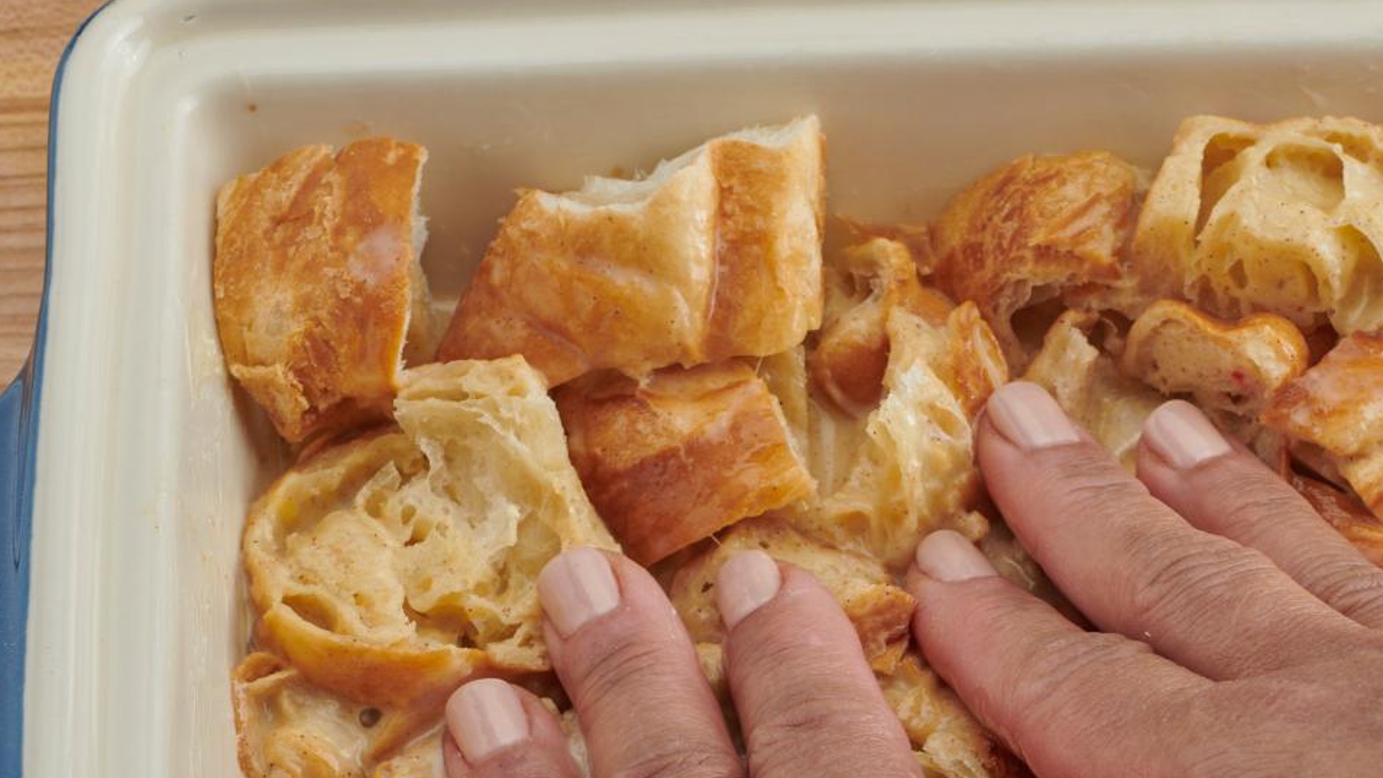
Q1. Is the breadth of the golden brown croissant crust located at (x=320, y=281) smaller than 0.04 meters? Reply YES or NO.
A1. YES.

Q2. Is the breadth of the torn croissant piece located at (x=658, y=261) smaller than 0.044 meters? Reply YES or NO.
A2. YES.

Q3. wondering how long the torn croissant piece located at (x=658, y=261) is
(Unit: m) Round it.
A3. 0.06 meters.

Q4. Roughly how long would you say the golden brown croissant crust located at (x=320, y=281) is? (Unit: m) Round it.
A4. 0.04 meters.

